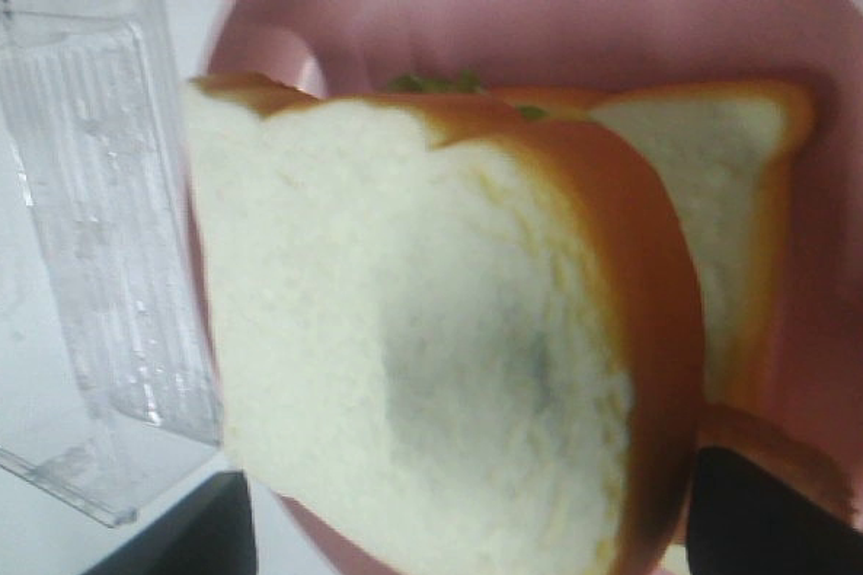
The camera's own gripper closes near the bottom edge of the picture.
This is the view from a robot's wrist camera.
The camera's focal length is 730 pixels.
<question>Where does the plate at (846, 364) sit relative to the end effector, in its frame, along all three axes? Use a full sentence.</question>
<answer>The hand-frame displacement from the fingertips to the plate at (846, 364) is 0.072 m to the right, 0.019 m up and 0.035 m forward.</answer>
